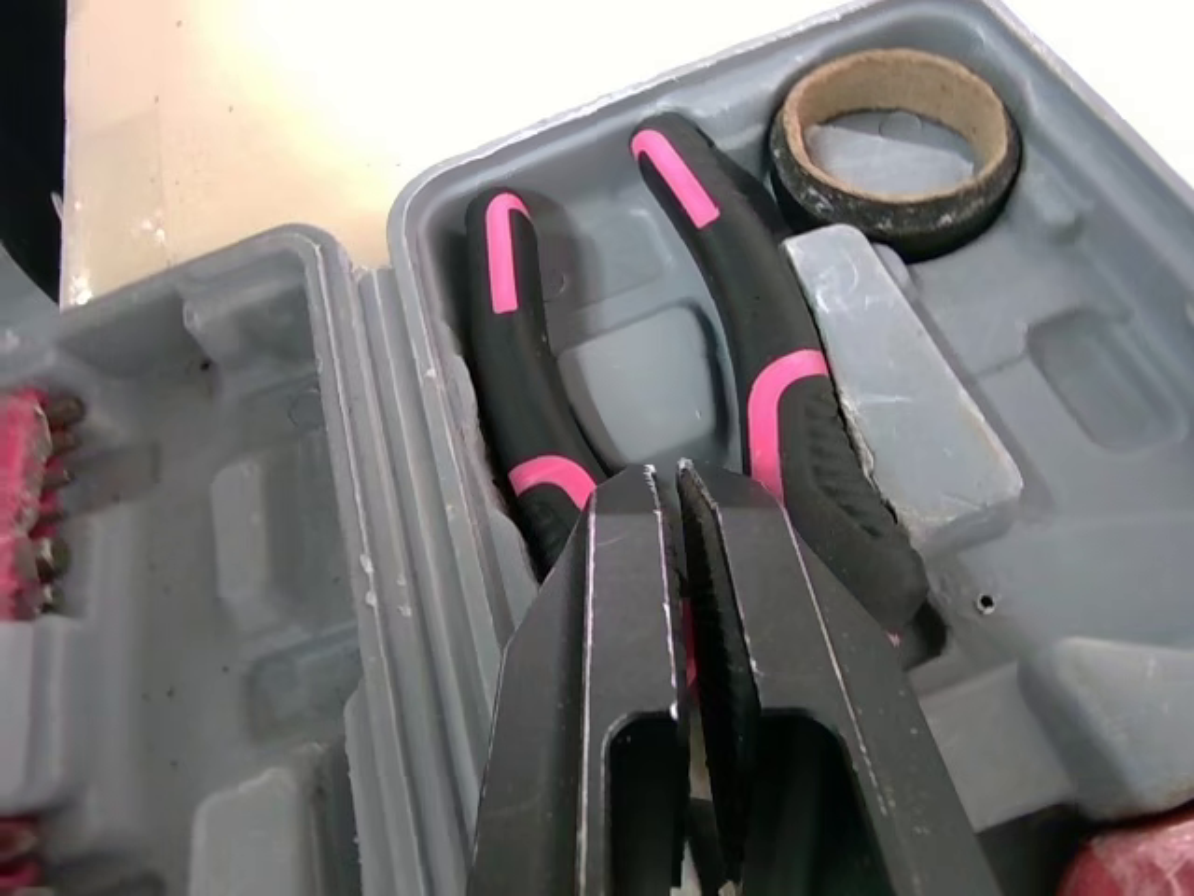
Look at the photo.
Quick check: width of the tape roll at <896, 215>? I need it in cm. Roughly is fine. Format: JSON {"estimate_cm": 4}
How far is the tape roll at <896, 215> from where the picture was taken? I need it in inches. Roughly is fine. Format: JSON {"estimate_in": 5}
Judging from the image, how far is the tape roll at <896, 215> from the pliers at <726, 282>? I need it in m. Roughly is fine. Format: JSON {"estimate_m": 0.03}
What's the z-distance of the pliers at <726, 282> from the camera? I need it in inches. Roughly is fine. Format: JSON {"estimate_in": 5}
